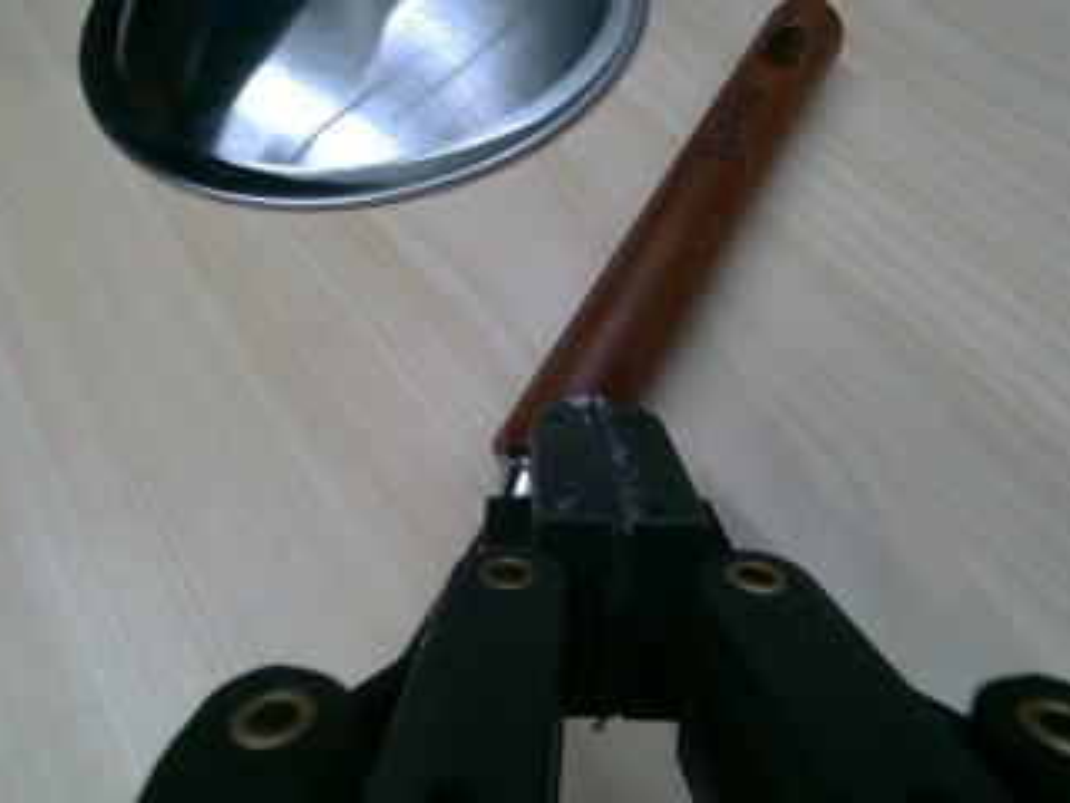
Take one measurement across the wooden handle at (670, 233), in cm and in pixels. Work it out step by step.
Real size ≈ 1.6 cm
Edges: (642, 215), (715, 262)
Size in pixels = sqrt((715 - 642)^2 + (262 - 215)^2) = 87 px
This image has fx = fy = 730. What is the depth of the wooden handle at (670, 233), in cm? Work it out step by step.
Distance = focal length * real size / size in pixels = 730 * 1.6 / 87 = 13.4 cm
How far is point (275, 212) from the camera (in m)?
0.162
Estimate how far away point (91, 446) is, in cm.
13.7
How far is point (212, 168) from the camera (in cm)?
16.4
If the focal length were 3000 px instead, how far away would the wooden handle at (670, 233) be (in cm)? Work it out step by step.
Distance = focal length * real size / size in pixels = 3000 * 1.6 / 87 = 55.2 cm
